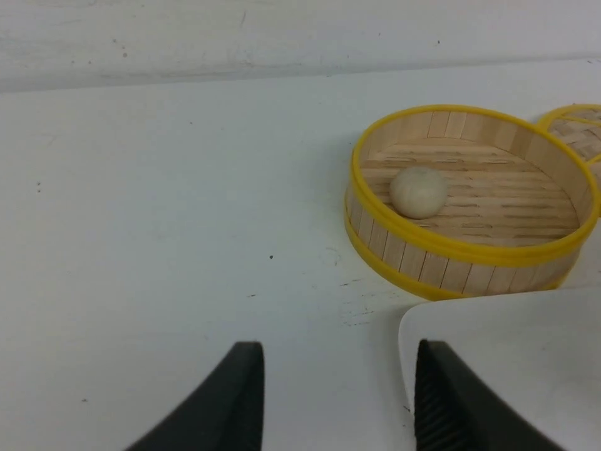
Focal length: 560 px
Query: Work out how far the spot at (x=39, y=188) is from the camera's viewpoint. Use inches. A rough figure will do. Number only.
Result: 22
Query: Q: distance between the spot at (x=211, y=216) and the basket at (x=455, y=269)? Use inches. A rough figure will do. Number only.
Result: 9
